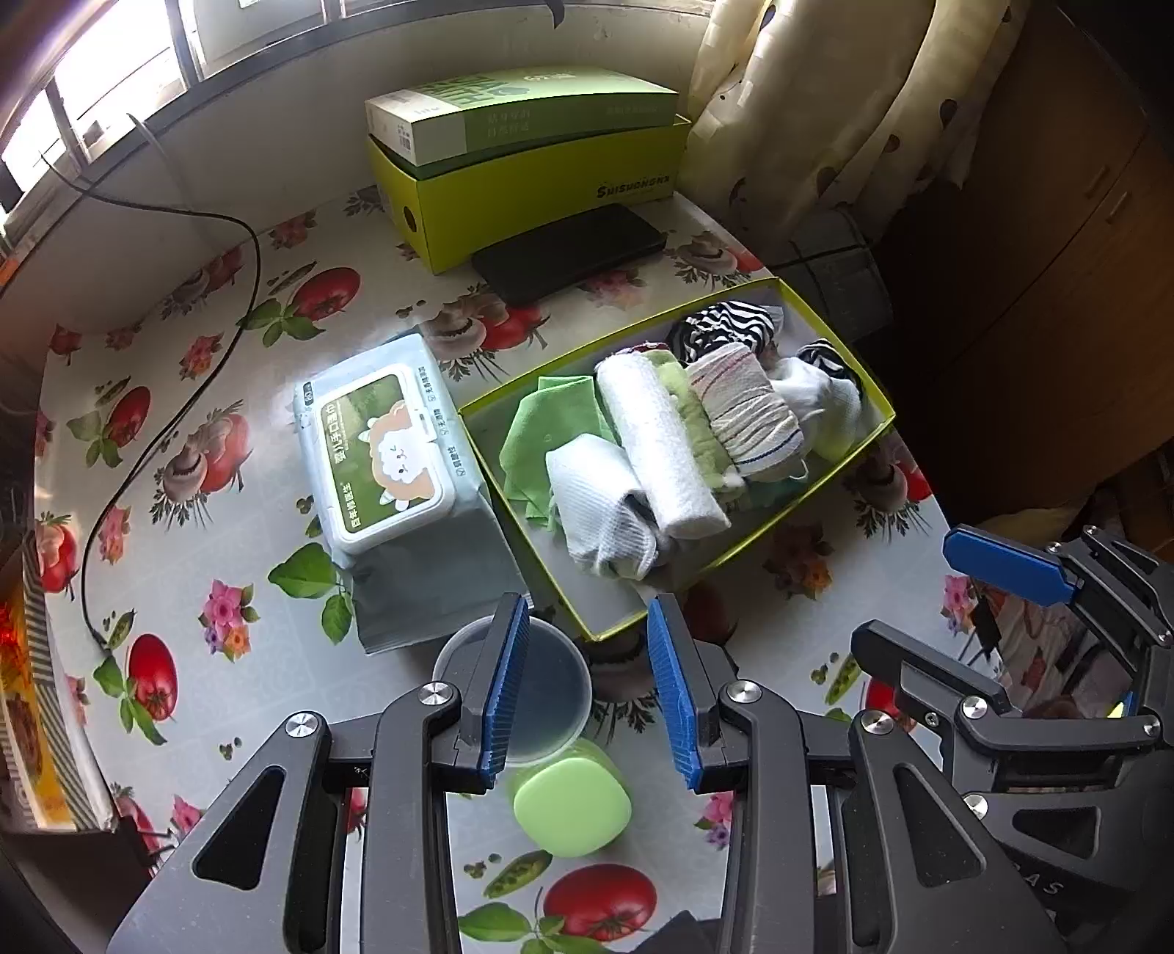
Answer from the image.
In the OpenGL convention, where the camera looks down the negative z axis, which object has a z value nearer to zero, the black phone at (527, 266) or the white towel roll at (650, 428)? the white towel roll
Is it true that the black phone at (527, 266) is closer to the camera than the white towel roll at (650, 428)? no
